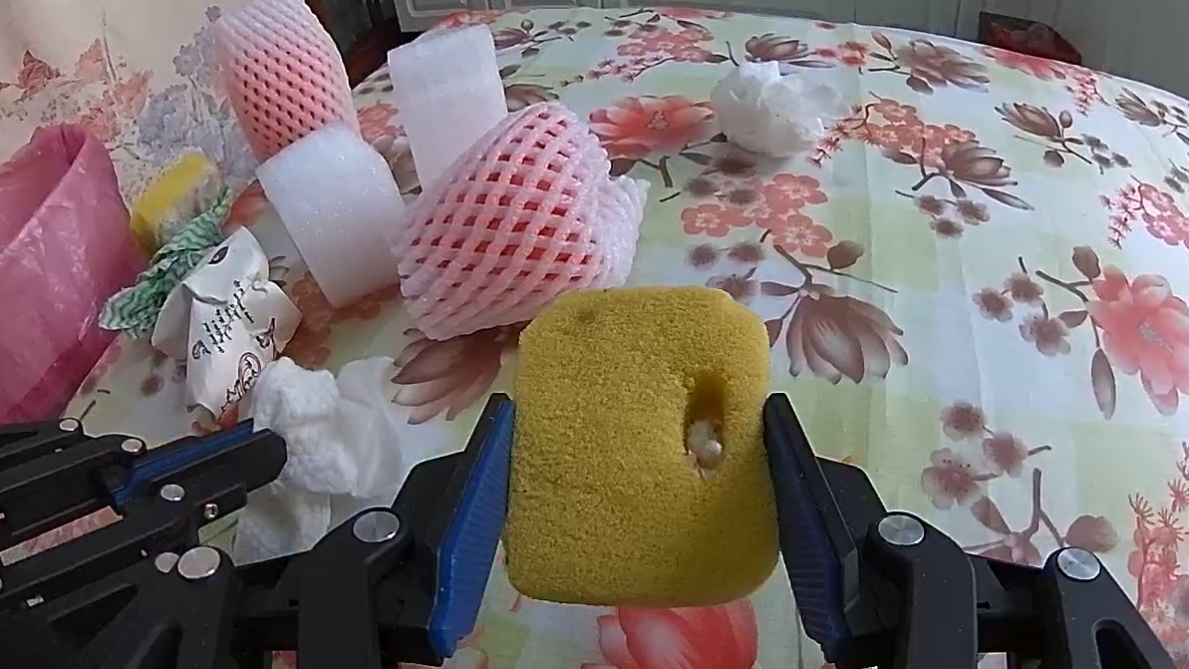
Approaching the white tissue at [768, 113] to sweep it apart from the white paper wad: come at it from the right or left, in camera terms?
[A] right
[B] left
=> [B]
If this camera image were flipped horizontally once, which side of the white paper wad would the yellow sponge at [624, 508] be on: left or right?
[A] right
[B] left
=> [B]
